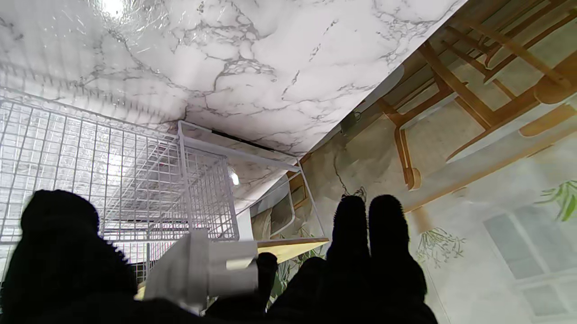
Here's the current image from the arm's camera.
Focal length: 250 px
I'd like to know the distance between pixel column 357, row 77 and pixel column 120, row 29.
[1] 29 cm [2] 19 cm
[1]
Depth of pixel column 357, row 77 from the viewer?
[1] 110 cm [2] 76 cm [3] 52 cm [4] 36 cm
[4]
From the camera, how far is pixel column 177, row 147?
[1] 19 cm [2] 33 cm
[2]
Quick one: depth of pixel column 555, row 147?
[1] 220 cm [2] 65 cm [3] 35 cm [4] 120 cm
[3]
